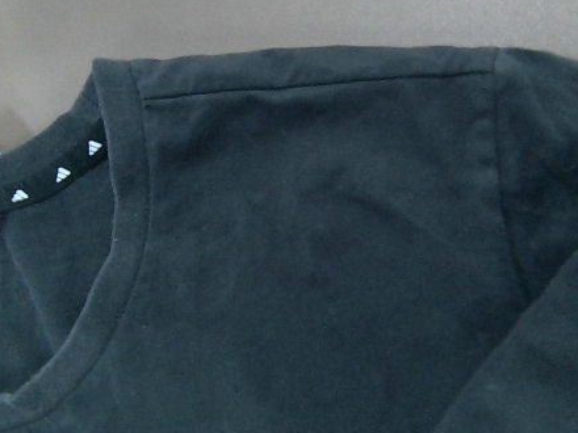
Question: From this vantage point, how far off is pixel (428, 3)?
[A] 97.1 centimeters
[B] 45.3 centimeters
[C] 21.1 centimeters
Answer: [C] 21.1 centimeters

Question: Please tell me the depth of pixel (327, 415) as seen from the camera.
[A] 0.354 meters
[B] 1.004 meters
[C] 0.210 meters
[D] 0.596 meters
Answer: [C] 0.210 meters

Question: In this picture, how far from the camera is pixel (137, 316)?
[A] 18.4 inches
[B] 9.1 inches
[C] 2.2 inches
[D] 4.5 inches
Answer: [B] 9.1 inches

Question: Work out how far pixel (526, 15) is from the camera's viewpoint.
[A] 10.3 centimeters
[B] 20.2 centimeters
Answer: [B] 20.2 centimeters

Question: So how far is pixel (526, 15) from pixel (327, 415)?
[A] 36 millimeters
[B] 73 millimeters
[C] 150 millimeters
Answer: [C] 150 millimeters

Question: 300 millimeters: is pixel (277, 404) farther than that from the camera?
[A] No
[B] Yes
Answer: [A] No

